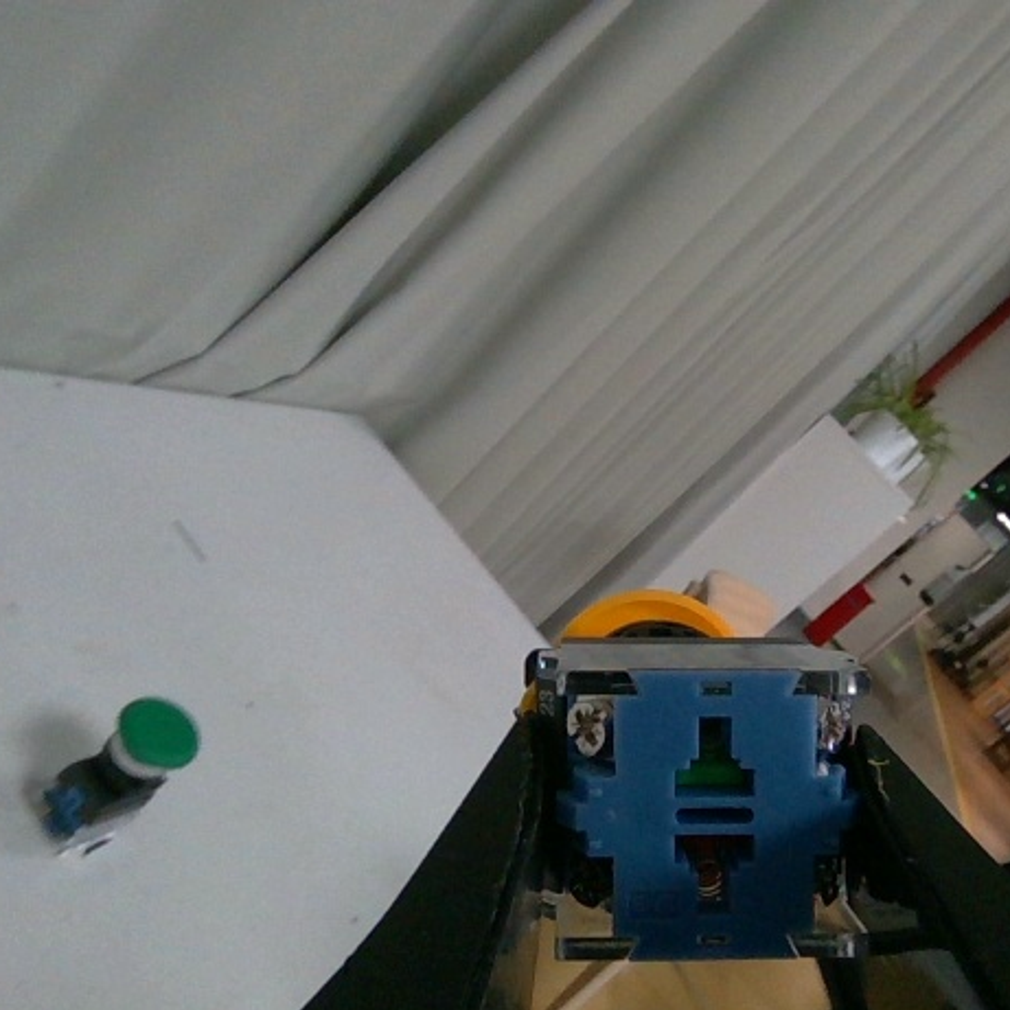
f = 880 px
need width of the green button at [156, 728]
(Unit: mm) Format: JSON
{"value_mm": 32}
